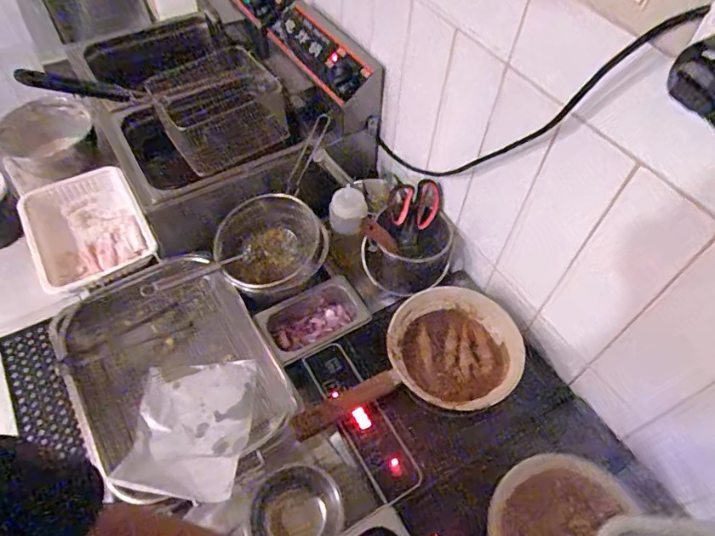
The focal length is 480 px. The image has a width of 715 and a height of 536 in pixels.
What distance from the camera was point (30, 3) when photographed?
5.789ft

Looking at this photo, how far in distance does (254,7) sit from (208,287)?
0.628 m

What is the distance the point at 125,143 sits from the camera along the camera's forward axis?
1.022 metres

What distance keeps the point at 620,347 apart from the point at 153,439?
68.5cm

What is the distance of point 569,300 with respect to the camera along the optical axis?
69.8 cm

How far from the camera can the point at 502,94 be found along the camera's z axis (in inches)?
24.74

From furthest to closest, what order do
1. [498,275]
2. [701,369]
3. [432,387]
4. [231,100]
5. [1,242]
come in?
[1,242]
[231,100]
[498,275]
[432,387]
[701,369]

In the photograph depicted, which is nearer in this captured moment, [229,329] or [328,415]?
[328,415]

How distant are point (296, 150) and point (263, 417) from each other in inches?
18.33

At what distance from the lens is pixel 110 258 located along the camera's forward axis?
3.114 feet

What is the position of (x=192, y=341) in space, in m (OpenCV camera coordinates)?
(-0.288, 0.129, 0.849)

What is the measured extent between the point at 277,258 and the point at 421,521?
0.486 metres

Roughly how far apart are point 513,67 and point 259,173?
0.462 m

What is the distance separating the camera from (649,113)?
0.478 metres

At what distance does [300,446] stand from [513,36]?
611mm

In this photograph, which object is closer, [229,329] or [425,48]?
[425,48]

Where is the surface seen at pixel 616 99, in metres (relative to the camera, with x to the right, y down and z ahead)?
(0.267, -0.173, 0.500)

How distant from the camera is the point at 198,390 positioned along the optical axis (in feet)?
2.618

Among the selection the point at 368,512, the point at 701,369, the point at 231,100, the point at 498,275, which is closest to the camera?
the point at 701,369

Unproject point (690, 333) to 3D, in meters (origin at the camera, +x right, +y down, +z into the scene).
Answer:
(0.374, 0.073, 0.544)

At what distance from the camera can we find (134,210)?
988mm

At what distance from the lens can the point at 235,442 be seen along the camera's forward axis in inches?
27.99

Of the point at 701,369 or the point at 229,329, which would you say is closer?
the point at 701,369
